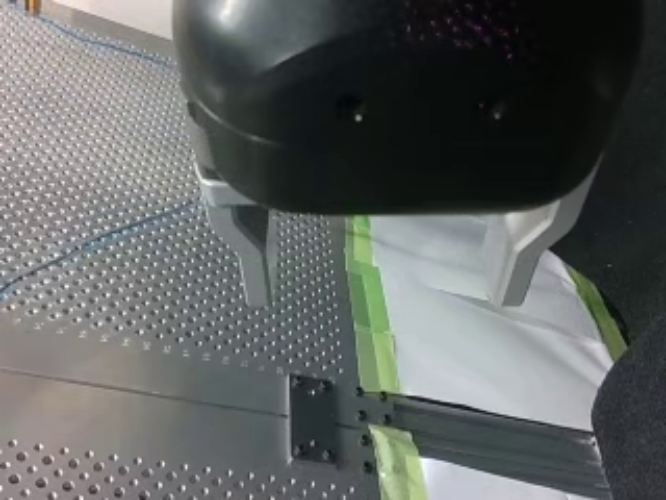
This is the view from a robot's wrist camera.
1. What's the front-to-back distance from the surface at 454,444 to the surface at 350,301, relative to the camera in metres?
0.119
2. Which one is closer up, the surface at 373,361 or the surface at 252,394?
surface at 252,394
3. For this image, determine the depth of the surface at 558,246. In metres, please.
1.041
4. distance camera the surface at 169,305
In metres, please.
0.686
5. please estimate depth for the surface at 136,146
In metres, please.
0.867
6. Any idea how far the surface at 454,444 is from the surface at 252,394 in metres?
0.233
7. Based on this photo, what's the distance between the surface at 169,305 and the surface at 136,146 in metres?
0.284
